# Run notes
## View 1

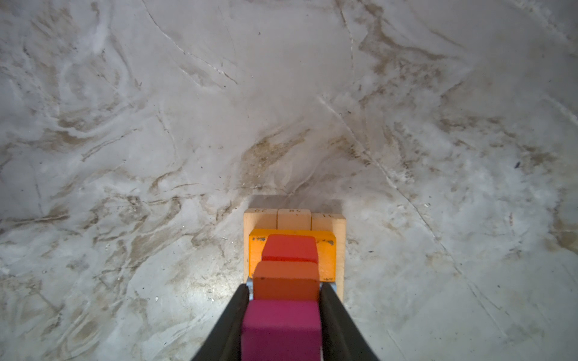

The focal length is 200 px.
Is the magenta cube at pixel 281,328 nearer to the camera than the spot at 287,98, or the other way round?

The magenta cube at pixel 281,328

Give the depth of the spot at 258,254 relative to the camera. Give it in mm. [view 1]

135 millimetres

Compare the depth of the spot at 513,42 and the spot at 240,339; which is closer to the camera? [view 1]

The spot at 240,339

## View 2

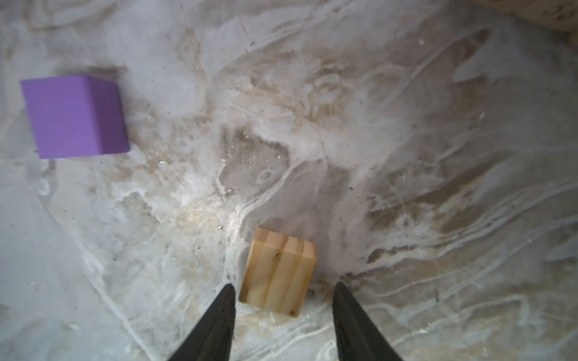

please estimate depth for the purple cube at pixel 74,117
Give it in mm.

82 millimetres

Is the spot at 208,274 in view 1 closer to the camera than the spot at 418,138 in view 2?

No

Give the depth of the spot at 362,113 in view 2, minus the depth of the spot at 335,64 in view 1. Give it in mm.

-60 millimetres

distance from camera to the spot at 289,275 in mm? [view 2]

90 millimetres

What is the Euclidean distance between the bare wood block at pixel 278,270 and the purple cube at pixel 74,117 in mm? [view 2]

103 millimetres

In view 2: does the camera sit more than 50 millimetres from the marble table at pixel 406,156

Yes

